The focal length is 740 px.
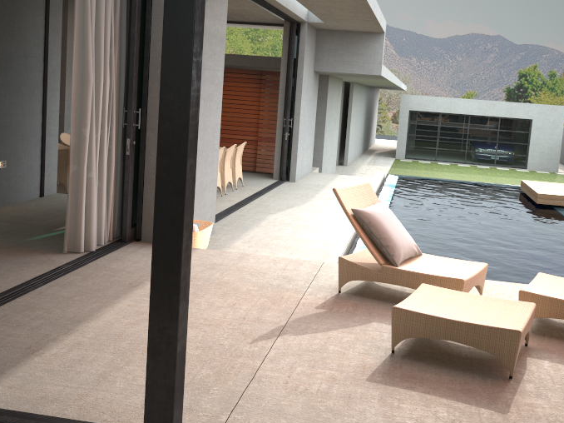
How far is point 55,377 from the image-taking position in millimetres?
3869

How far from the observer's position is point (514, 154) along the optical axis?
101 ft

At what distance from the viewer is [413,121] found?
3153 centimetres

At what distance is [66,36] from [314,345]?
10581mm

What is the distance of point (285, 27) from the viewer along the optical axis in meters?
14.8

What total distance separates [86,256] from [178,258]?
3.78 metres

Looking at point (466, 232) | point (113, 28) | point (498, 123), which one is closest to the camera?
point (113, 28)

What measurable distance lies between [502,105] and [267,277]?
2664 cm

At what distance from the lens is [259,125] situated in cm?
1970

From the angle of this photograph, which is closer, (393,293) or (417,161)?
(393,293)

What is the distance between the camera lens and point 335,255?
861cm

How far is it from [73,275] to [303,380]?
2.55 m

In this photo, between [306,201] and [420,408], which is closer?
[420,408]

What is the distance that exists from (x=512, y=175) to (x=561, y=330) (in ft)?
77.3

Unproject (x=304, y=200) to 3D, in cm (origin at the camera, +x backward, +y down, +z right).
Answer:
(-1280, -20, 39)

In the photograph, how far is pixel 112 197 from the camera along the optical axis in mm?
6970

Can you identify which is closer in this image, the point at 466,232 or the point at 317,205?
the point at 466,232

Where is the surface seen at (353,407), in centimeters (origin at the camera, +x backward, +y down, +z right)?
(-374, 99, 36)

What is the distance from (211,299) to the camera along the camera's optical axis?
17.9ft

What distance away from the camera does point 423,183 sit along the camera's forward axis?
1677 cm

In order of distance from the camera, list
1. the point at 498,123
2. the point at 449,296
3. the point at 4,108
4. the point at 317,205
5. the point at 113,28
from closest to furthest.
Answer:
1. the point at 449,296
2. the point at 113,28
3. the point at 4,108
4. the point at 317,205
5. the point at 498,123

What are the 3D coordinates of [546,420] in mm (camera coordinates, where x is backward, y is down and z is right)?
(-3733, 1057, 1340)

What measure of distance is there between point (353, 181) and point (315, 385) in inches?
482
